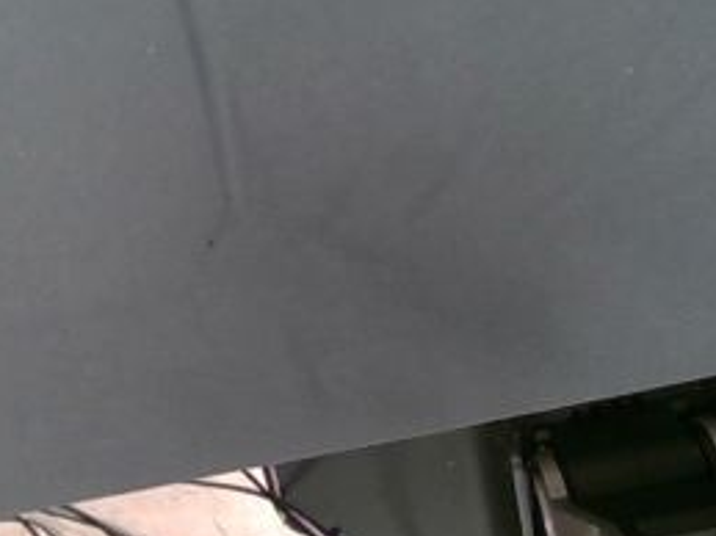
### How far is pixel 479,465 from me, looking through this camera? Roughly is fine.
approx. 104 cm

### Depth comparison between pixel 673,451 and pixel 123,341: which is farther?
pixel 673,451

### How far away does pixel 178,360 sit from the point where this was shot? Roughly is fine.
approx. 29 cm

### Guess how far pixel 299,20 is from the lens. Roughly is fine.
approx. 26 cm

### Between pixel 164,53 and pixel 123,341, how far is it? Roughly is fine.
approx. 8 cm

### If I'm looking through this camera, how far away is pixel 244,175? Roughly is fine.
approx. 27 cm

